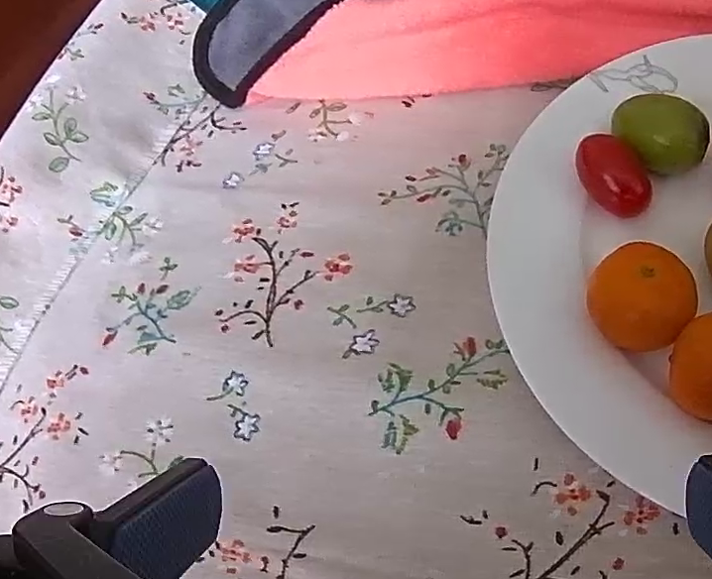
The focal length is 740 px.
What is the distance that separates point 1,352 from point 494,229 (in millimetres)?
207

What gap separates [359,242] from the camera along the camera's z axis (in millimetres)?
270

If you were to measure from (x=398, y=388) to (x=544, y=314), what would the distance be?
0.051 m

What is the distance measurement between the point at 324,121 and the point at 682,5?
0.161 metres

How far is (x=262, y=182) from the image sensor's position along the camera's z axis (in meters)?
0.302

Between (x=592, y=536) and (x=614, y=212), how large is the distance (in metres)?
0.108

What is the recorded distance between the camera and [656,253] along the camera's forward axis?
20.2 centimetres

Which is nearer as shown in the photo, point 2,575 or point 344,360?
point 2,575

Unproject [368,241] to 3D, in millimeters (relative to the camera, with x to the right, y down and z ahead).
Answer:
(4, -17, 269)

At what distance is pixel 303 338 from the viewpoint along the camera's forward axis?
25.0 centimetres

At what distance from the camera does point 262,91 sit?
12.52 inches

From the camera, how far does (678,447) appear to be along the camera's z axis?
186 millimetres

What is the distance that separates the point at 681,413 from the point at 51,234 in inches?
10.32

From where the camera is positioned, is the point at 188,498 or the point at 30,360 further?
the point at 30,360

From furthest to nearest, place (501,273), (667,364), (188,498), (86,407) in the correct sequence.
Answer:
(86,407)
(501,273)
(667,364)
(188,498)

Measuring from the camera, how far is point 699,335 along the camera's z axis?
0.184m

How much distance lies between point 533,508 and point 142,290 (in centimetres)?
17.1

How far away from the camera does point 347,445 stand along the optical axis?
0.740 ft

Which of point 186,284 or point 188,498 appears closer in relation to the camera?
point 188,498

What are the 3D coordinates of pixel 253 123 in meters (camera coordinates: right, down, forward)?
(-0.047, -0.075, 0.328)

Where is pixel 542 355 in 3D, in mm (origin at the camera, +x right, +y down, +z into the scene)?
(54, 19, 211)

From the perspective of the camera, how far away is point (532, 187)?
0.808ft

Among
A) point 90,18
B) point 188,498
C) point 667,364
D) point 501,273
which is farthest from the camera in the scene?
point 90,18
